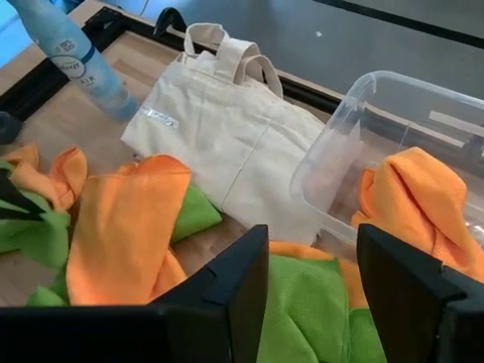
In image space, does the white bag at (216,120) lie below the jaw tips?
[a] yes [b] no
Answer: b
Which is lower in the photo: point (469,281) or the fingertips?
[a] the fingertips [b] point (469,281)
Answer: b
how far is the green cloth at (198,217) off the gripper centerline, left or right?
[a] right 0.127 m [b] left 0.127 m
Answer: b
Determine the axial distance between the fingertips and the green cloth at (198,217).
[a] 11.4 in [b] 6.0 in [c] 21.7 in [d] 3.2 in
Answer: a
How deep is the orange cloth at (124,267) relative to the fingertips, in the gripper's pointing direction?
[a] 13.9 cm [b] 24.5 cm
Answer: b
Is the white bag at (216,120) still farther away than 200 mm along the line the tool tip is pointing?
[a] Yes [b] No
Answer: a
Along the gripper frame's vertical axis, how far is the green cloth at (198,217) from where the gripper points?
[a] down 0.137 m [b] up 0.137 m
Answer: a
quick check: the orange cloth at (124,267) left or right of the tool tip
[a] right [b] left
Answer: b
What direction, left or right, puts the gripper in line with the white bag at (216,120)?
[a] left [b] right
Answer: a
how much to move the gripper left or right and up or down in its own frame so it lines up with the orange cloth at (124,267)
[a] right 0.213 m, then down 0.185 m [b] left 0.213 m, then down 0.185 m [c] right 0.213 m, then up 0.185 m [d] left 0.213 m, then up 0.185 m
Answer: b
